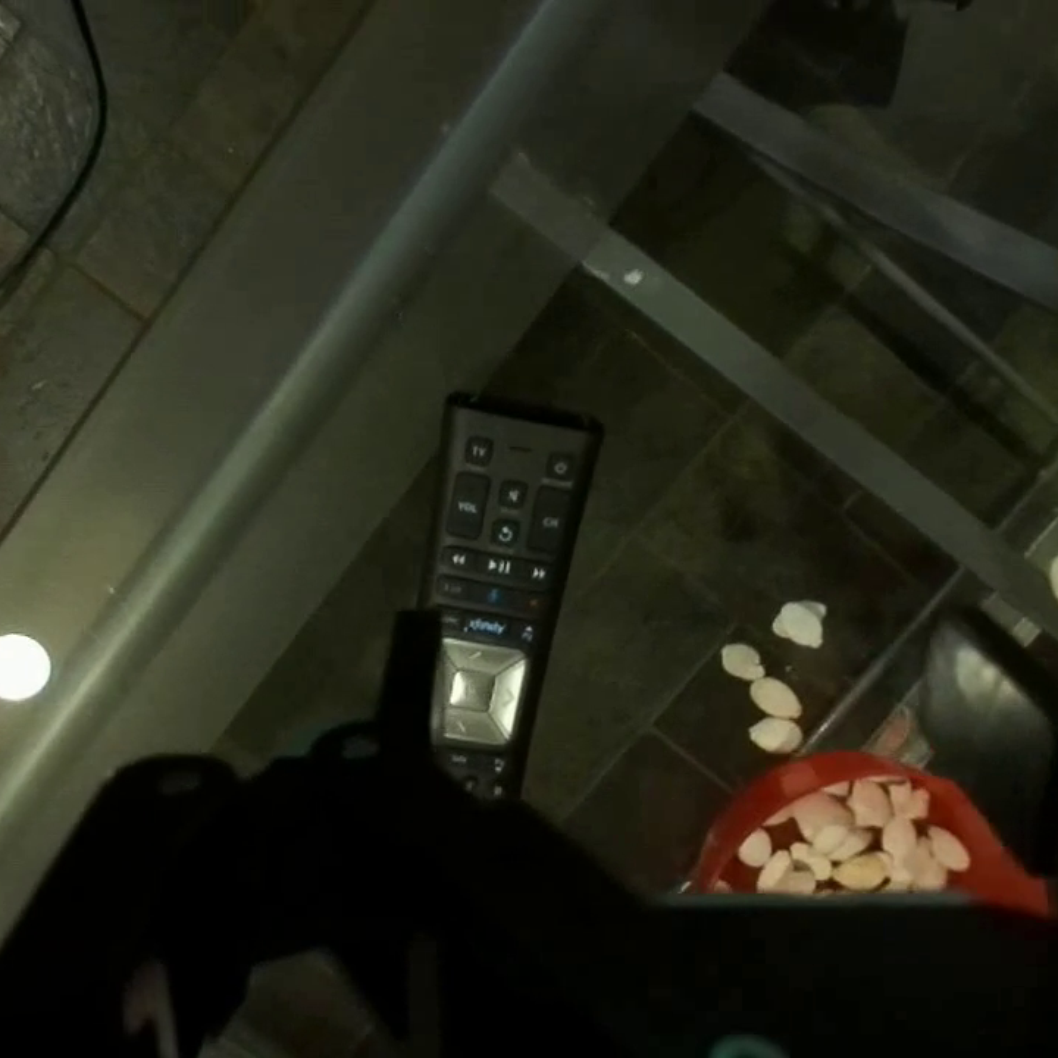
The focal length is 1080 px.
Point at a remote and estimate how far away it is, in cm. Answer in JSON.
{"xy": [519, 450], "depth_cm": 33.9}
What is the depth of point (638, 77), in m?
0.354
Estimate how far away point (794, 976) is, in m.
0.087
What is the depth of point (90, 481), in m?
0.370
